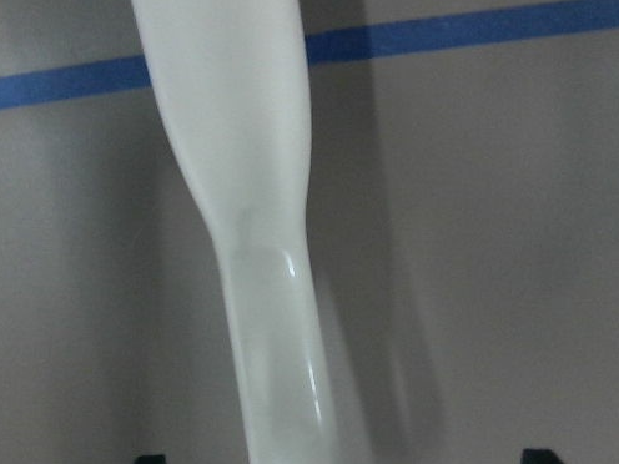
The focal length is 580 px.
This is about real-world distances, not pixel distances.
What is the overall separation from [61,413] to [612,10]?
0.779 ft

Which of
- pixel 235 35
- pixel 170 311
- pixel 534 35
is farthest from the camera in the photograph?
pixel 170 311

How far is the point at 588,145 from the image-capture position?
194mm

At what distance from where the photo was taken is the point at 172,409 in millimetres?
218

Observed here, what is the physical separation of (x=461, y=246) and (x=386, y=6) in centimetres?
8.2

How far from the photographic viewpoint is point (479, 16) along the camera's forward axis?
0.609 feet

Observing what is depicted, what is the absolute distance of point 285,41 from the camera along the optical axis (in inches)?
5.34

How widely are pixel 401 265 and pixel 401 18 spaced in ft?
0.265

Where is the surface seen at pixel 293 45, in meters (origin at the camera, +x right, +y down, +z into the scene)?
(-0.004, -0.043, 0.137)

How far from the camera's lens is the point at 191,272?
0.673 ft

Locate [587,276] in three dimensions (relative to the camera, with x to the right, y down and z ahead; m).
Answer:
(0.097, 0.016, 0.205)

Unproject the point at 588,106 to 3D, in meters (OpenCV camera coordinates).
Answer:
(0.090, -0.040, 0.192)

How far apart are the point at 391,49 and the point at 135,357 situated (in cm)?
14.1

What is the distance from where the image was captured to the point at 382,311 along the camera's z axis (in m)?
0.208

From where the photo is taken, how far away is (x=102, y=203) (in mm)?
200

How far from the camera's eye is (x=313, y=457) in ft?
0.505

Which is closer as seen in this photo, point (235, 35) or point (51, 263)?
point (235, 35)

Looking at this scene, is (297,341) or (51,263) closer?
(297,341)

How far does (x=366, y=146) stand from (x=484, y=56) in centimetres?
4.6

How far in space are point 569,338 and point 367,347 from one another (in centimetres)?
7.3

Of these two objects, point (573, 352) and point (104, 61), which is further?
point (573, 352)

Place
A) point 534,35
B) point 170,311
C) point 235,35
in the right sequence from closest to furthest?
point 235,35 < point 534,35 < point 170,311

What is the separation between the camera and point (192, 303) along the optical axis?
0.208 m
